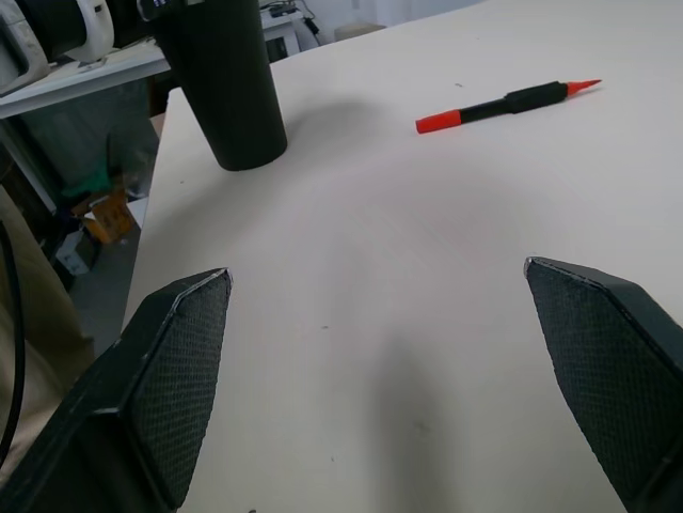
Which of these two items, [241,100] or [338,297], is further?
[241,100]

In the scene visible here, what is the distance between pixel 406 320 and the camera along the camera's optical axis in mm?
179

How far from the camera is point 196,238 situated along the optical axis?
274 mm

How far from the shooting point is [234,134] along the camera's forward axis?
0.317 meters

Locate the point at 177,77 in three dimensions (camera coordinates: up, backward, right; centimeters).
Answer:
(12.6, -29.6, -11.2)

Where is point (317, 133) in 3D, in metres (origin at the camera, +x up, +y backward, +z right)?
(0.106, -0.364, -0.016)

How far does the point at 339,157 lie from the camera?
318 millimetres

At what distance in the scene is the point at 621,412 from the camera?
68 millimetres

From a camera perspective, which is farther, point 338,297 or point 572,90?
point 572,90

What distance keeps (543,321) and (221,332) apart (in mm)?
72

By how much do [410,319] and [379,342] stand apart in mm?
17

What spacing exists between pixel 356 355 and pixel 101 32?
226mm

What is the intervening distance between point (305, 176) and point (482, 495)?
0.235 metres

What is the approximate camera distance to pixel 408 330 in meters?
0.174

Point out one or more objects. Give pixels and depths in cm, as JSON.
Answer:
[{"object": "red-capped marker", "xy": [506, 105], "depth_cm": 30.8}, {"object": "cup", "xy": [223, 80], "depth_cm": 28.9}]

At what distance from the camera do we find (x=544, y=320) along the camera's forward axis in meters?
0.093

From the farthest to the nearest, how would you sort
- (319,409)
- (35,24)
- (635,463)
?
(35,24) → (319,409) → (635,463)

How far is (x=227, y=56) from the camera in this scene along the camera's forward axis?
0.280m
